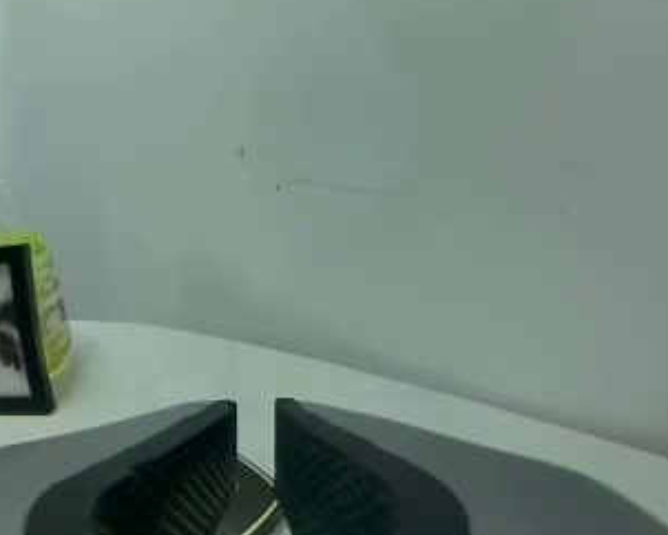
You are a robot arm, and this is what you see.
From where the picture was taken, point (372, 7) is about 263 mm away.
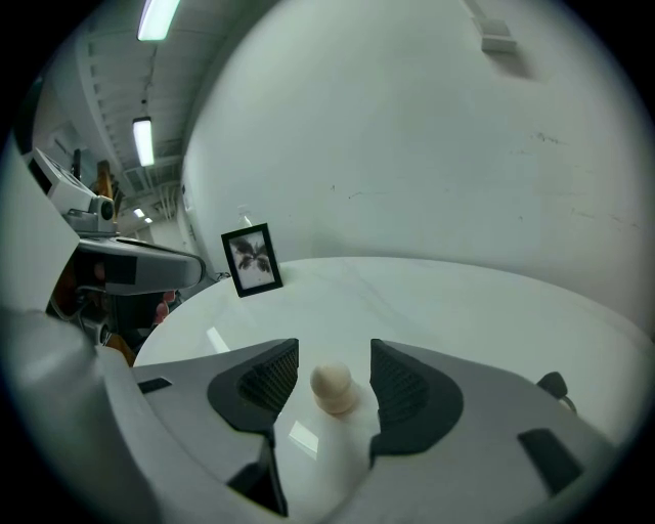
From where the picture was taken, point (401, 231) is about 405 mm away.
